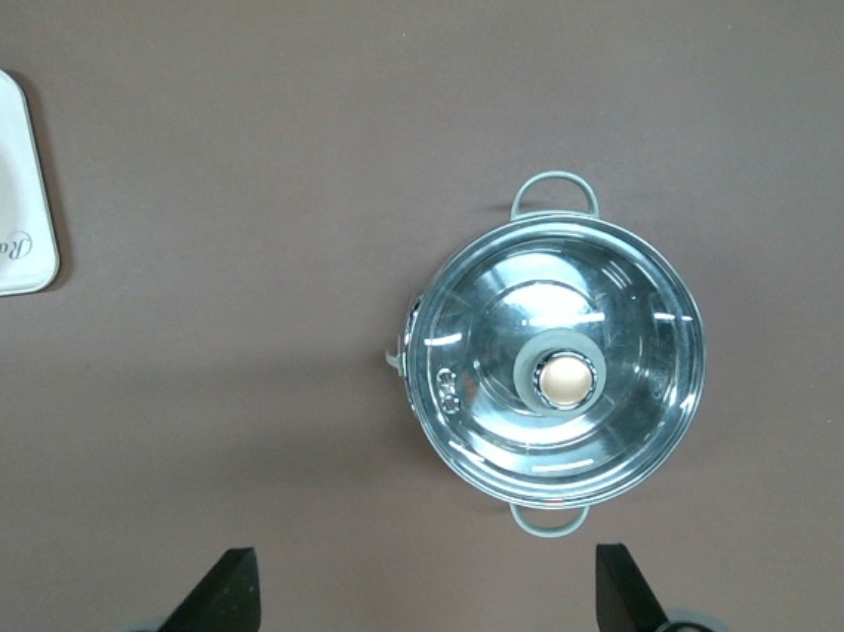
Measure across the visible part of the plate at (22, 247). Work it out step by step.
Physical size ≈ 19.3 cm
Opposite edges: (23, 96), (23, 292)
Size in pixels = 292 − 96 = 196 px
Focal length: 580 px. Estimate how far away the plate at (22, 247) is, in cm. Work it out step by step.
Distance = focal length × physical size ÷ size in pixels = 580 × 19.3 ÷ 196 = 57.1 cm
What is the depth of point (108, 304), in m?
0.593
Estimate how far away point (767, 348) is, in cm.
59.3
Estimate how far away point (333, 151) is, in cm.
57.0
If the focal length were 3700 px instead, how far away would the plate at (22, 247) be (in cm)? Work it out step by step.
Distance = focal length × physical size ÷ size in pixels = 3700 × 19.3 ÷ 196 = 364.3 cm
